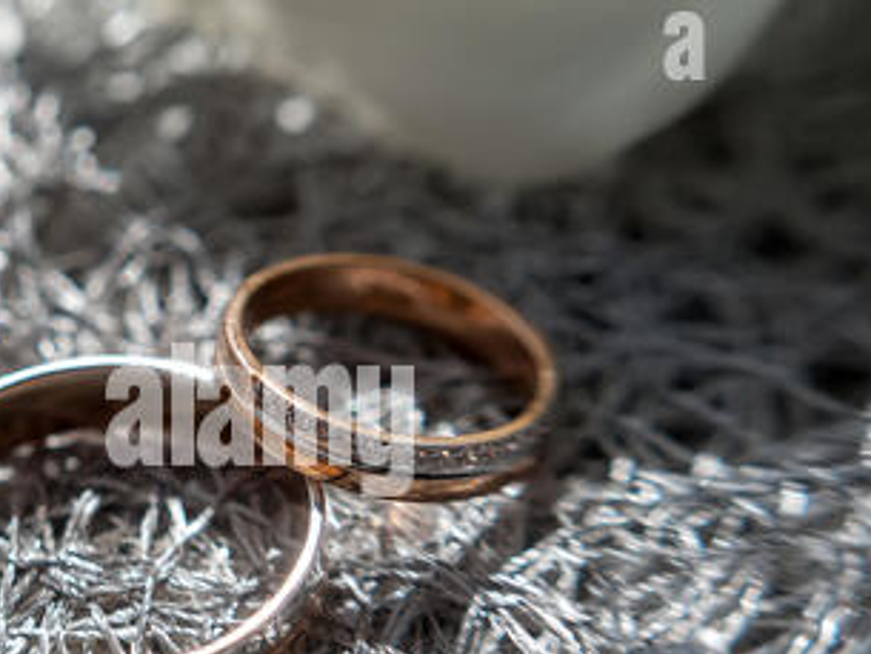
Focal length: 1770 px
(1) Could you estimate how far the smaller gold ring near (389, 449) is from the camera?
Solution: 3.6 inches
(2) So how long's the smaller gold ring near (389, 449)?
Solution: 0.7 inches
